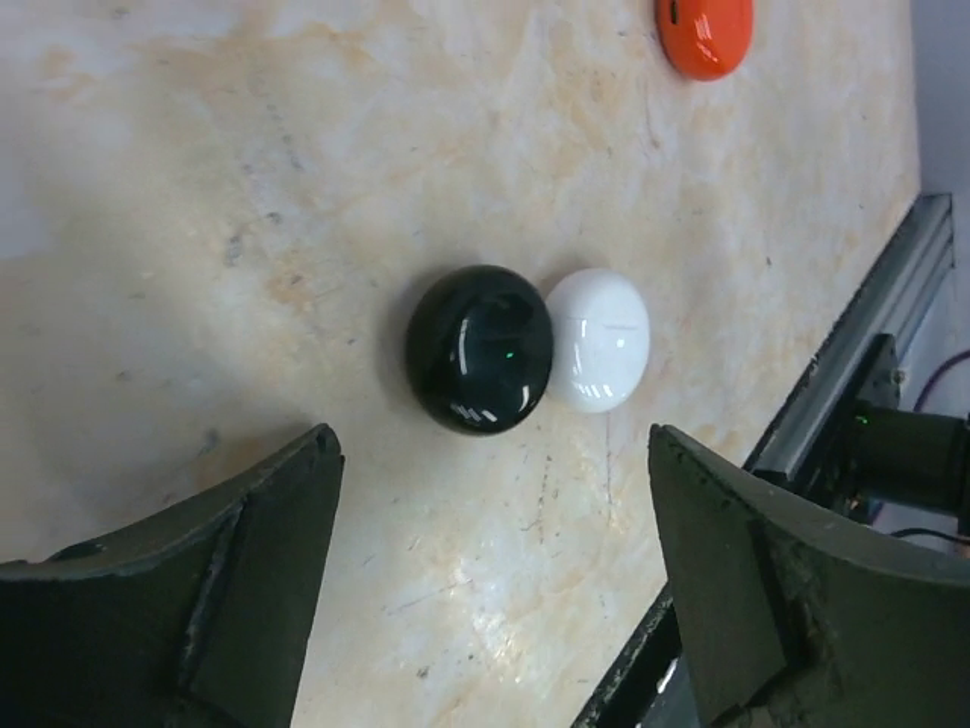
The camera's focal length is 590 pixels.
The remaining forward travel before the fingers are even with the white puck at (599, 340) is 0.05 m.
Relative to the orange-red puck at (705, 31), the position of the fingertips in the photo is lower.
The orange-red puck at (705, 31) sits 0.18 m from the gripper's fingertips.
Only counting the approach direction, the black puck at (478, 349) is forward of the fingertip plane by 0.02 m.
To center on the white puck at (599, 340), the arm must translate right.
